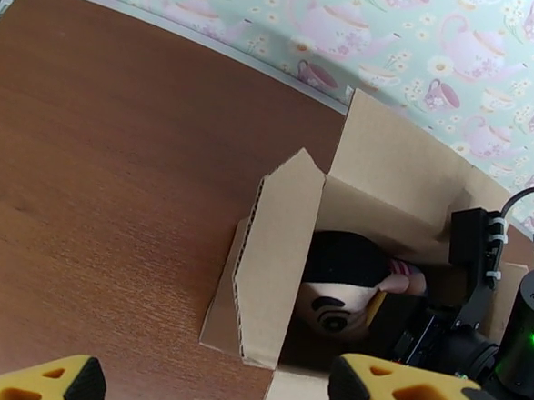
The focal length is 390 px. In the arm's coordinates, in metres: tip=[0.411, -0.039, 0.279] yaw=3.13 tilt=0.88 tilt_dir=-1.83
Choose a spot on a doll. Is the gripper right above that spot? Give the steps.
Doll: pixel (339, 295)
Going straight down, the gripper lands at: (137, 334)
Offset right in the picture ≈ 0.156 m
Offset up in the picture ≈ 0.032 m
Picture right, in the arm's axes = (cos(yaw), sin(yaw)) = (cos(3.13), sin(3.13)) = (-1.000, 0.012)
Picture up, in the arm's axes = (-sin(yaw), cos(yaw)) = (-0.012, -1.000)
Move = offset right × picture right + offset up × picture up = 0.156 × (-1.000, 0.012) + 0.032 × (-0.012, -1.000) = (-0.156, -0.030) m
New position = tip + move = (0.411, -0.039) + (-0.156, -0.030) = (0.255, -0.069) m
Length of the move = √((-0.156)² + (-0.030)²) = 0.159 m
Lined up (within 0.02 m)? 0.159 ≥ 0.02, so no
